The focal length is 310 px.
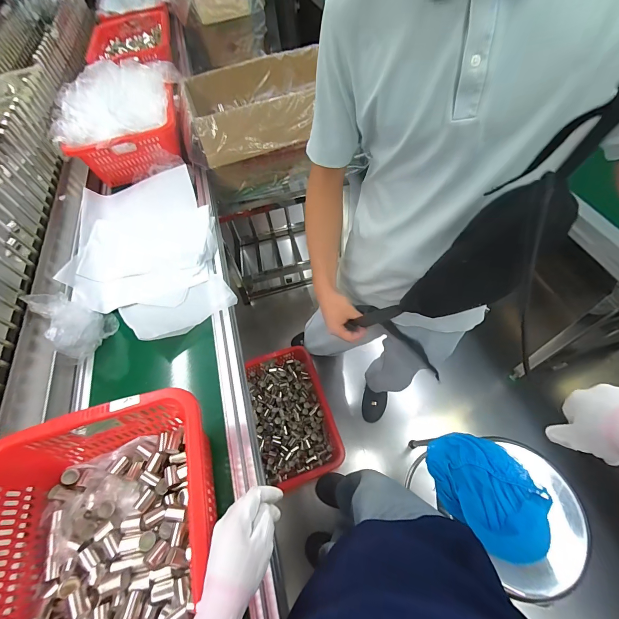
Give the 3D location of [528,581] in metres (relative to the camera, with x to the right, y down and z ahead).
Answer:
(0.411, 0.510, 0.583)

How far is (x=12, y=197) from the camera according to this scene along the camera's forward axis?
85.0cm

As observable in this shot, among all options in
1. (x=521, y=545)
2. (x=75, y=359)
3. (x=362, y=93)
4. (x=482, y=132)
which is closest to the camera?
(x=482, y=132)

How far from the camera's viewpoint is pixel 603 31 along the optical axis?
0.336 m

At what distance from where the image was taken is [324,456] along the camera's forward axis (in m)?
1.240

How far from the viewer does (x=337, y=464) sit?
1.157 metres

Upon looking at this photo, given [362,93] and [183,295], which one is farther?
[183,295]

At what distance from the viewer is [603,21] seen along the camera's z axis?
33.1cm

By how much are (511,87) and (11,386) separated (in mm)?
1061

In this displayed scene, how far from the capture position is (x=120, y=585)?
1.580 ft

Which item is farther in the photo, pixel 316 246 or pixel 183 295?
pixel 183 295

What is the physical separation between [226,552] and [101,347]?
646 mm

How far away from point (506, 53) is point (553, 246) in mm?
2212

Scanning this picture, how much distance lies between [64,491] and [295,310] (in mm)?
1411

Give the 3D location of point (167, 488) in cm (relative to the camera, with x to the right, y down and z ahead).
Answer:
(-25.8, 32.6, 56.8)

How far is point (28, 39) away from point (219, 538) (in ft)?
8.761

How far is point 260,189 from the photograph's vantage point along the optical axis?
4.114 ft

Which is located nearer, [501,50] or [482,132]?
[501,50]

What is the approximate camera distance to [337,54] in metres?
0.454

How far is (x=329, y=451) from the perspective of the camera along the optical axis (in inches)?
49.14

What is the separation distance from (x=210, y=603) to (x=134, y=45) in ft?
7.130

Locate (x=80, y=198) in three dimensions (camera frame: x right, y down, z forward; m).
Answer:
(-0.768, -0.372, 1.045)

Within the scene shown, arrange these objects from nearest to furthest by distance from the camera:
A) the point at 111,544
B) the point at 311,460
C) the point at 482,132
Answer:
1. the point at 482,132
2. the point at 111,544
3. the point at 311,460
